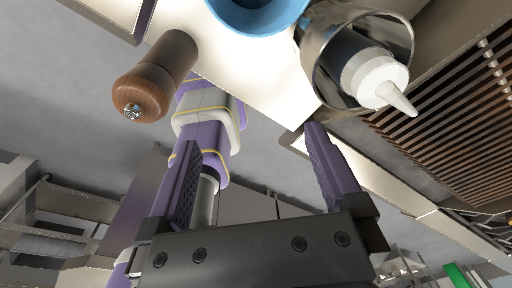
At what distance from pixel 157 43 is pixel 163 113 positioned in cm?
10.8

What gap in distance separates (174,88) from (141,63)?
0.036m

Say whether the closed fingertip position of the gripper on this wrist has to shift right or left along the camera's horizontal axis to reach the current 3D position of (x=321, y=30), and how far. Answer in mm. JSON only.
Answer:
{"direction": "right", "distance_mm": 69}

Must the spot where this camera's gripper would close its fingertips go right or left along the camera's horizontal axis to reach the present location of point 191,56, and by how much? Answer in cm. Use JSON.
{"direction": "left", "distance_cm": 8.3}

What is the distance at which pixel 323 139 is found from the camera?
0.354 feet

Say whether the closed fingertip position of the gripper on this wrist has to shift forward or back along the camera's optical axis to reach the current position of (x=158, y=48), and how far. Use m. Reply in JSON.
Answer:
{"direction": "forward", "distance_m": 0.092}

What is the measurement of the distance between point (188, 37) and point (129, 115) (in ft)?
0.550

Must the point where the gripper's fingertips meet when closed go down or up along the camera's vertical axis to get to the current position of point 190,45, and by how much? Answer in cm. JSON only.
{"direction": "up", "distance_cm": 13.2}

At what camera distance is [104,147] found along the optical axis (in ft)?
5.161

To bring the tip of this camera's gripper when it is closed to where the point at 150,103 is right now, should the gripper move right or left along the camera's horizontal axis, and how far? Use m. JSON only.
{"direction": "left", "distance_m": 0.089}

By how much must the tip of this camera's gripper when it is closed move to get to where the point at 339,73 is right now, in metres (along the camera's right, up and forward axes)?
(0.085, 0.067, 0.065)

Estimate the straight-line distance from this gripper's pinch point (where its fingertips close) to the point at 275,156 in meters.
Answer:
1.629

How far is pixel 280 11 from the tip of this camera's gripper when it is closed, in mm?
166

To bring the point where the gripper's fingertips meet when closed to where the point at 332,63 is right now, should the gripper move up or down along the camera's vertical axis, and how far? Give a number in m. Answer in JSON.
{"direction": "up", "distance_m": 0.083}

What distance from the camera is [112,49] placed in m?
1.112

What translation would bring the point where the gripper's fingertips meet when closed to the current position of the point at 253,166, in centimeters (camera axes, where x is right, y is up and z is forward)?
(-2.0, -20.8, 168.6)

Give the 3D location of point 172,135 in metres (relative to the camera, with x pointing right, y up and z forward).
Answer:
(-0.643, 0.065, 1.532)

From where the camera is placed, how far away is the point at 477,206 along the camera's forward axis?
563mm

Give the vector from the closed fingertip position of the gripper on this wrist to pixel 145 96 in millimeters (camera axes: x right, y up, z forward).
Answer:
(-91, 38, 40)

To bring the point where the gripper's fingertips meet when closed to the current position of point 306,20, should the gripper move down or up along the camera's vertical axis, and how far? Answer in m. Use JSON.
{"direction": "up", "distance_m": 0.154}
